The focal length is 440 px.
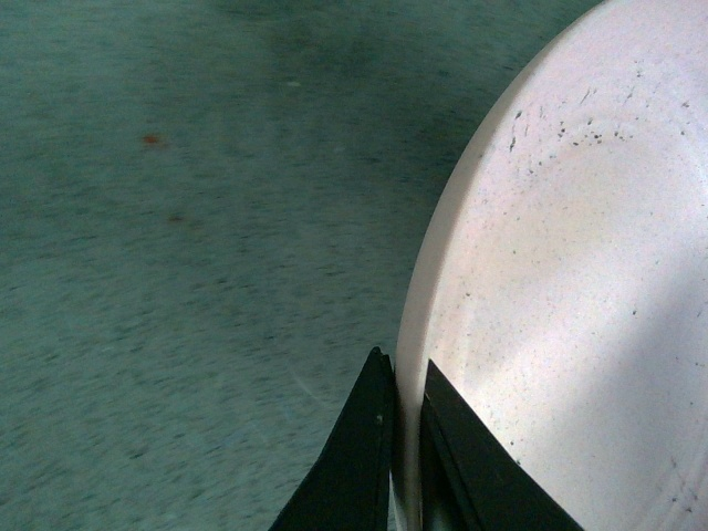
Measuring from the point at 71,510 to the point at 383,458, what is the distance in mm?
219

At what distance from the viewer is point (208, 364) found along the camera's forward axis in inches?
9.10

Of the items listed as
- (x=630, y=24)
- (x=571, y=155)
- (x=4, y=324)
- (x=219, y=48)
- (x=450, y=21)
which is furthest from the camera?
(x=450, y=21)

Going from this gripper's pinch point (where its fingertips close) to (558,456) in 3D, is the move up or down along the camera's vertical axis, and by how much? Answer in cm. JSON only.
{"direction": "down", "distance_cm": 3.6}

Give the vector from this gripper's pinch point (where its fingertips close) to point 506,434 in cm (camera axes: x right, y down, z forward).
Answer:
(3.5, 2.6, 2.6)

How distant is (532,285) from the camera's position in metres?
0.13

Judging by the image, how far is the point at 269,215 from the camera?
0.803 ft

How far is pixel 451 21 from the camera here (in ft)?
0.93

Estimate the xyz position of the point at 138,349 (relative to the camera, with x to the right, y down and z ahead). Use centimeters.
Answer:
(-10.9, 3.9, 22.3)

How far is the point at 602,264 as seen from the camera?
14.0 cm

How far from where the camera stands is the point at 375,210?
0.26 m

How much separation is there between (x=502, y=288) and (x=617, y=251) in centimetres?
5.0

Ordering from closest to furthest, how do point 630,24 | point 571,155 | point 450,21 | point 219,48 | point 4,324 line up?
point 630,24 → point 571,155 → point 4,324 → point 219,48 → point 450,21

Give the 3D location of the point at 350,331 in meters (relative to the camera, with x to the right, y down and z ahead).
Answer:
(-0.002, 0.034, 0.252)

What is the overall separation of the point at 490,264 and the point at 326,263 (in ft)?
0.46

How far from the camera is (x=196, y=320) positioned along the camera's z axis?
231 mm

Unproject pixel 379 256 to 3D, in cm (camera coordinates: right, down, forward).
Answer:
(1.5, -0.9, 26.0)

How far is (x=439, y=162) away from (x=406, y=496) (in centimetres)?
22.5

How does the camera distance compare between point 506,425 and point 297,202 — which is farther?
point 297,202

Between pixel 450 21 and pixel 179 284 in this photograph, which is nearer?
pixel 179 284

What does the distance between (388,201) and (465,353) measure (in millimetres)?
159

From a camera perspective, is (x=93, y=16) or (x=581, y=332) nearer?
(x=581, y=332)

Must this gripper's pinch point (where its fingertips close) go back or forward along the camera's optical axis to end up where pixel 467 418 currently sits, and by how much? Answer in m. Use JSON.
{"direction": "back", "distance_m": 0.026}

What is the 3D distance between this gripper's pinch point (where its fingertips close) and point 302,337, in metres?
0.15

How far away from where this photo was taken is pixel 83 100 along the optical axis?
22.5 centimetres

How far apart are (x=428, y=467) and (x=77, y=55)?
0.26 meters

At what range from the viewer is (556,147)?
0.12 m
